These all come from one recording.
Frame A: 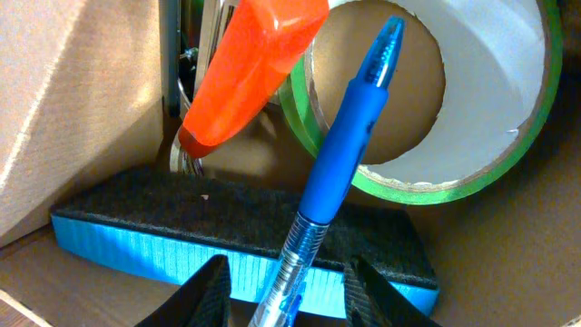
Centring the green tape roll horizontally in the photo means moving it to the left.
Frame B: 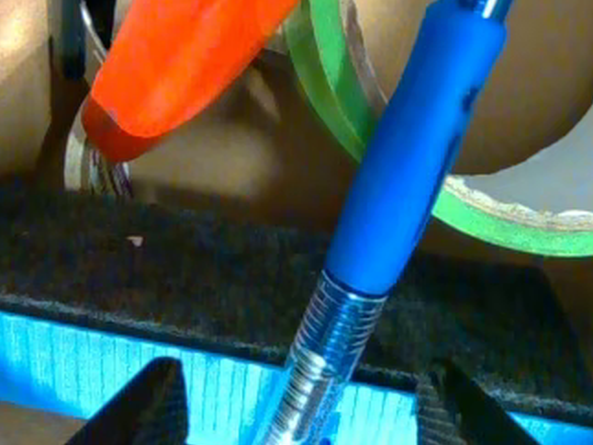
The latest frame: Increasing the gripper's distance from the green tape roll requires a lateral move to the left.
